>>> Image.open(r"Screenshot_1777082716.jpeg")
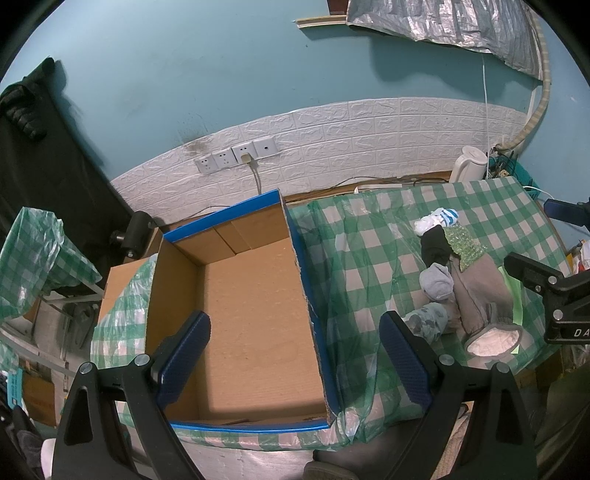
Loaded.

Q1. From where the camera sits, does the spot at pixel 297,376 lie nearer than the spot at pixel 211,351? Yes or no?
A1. yes

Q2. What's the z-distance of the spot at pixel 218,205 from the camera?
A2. Looks like 100.1 cm.

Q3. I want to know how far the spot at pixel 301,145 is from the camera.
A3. 78.3 cm.

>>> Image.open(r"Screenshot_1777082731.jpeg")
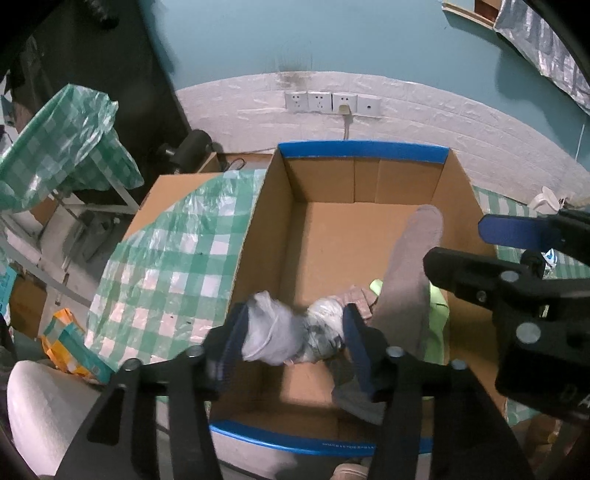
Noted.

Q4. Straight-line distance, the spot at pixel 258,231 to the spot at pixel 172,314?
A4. Around 19.5 cm.

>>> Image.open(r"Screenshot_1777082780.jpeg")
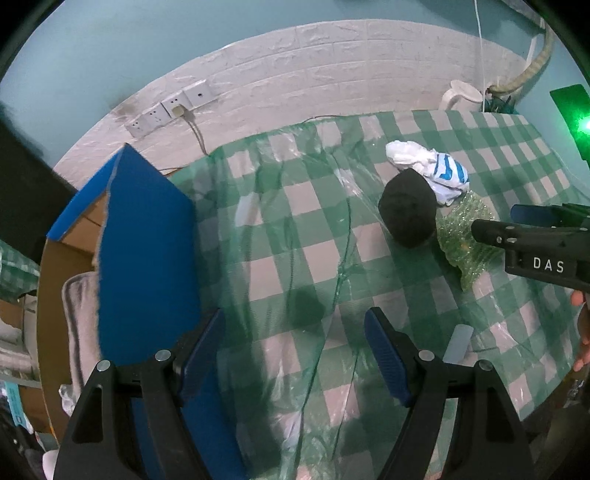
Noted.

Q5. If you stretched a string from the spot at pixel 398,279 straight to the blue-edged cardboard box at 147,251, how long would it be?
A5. About 20.7 cm.

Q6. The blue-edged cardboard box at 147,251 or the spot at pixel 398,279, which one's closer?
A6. The blue-edged cardboard box at 147,251 is the nearer one.

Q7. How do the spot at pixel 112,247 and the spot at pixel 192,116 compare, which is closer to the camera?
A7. the spot at pixel 112,247

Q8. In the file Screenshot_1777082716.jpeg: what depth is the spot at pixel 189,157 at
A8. Depth: 78.0 cm.

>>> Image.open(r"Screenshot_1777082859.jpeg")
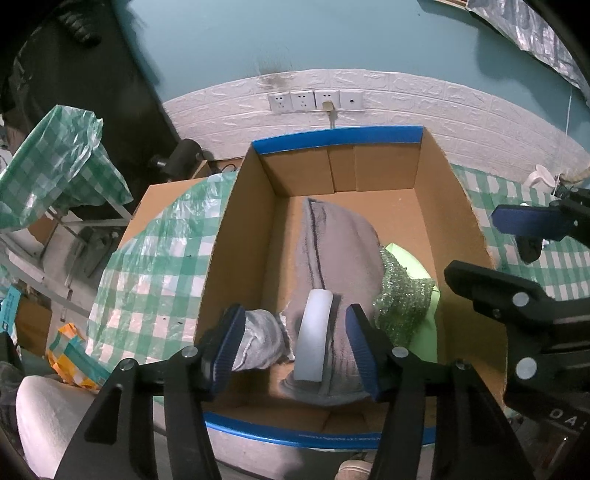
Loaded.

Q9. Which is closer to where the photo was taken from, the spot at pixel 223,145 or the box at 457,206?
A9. The box at 457,206 is the nearer one.

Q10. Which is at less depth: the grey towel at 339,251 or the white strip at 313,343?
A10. It looks like the white strip is nearer.

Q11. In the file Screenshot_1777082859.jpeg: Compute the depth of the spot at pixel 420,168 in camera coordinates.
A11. 25.0 cm or so.

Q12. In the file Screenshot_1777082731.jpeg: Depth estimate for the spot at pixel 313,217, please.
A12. Looks like 32.6 cm.

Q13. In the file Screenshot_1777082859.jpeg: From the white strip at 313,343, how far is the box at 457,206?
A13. Straight line: 17.5 cm.

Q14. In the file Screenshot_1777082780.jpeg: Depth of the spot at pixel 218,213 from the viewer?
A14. The camera is 21.7 cm from the spot at pixel 218,213.

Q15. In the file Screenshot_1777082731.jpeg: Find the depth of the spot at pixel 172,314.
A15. 28.8 cm, roughly.

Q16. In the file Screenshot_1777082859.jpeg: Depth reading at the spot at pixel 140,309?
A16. Roughly 29.8 cm from the viewpoint.

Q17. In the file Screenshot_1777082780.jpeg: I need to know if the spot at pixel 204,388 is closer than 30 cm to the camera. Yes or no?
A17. yes

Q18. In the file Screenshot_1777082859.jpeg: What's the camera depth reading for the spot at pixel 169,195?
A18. Somewhere near 39.8 cm.

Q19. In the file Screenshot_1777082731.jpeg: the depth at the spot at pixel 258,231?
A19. Looks like 21.7 cm.

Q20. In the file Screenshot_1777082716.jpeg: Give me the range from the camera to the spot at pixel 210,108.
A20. Estimated at 62.8 cm.

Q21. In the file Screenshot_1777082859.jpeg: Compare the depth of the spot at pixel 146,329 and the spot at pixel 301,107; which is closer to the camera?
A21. Closer: the spot at pixel 146,329

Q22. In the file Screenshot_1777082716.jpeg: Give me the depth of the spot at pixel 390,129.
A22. It's roughly 71.3 cm from the lens.

